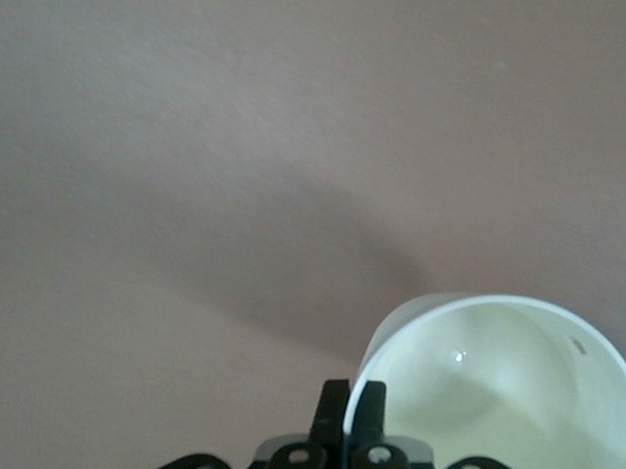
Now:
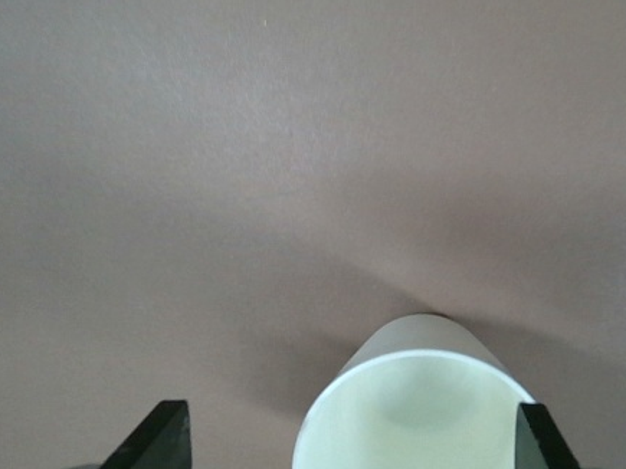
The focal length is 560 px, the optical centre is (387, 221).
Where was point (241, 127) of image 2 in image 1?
[109, 55]
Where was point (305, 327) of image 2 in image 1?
[152, 242]
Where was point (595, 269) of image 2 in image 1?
[415, 209]
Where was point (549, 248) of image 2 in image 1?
[375, 187]
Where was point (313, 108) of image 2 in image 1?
[175, 44]
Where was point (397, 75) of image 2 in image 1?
[252, 21]
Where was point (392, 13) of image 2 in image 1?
out of view
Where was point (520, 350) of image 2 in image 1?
[344, 278]
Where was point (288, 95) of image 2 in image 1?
[154, 30]
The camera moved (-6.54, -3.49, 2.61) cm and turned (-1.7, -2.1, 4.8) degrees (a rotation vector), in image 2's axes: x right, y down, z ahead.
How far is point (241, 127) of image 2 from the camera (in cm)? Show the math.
Match in image 1: (109, 55)
Lens distortion: small
With the camera's turn undone = (109, 55) rotated by (1.7, 2.1, -4.8) degrees = (118, 63)
Shift in x = 118 − 241 = -123 px
Pixels from centre = 118 − 387 = -269 px
Depth = (focal length × move right − pixels from centre × move ahead) ÷ shift = (560 × (-6.54) − (-269) × 2.61) ÷ (-123) = (-3662.4 − (-702.09)) ÷ (-123) = -2960.31 ÷ (-123) = 24.1 cm
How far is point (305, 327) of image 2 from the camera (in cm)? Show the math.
Match in image 1: (152, 242)
Lens distortion: small
With the camera's turn undone = (152, 242) rotated by (1.7, 2.1, -4.8) degrees = (178, 244)
Shift in x = 178 − 305 = -127 px
Pixels from centre = 178 − 387 = -209 px
Depth = (focal length × move right − pixels from centre × move ahead) ÷ shift = (560 × (-6.54) − (-209) × 2.61) ÷ (-127) = (-3662.4 − (-545.49)) ÷ (-127) = -3116.91 ÷ (-127) = 24.5 cm
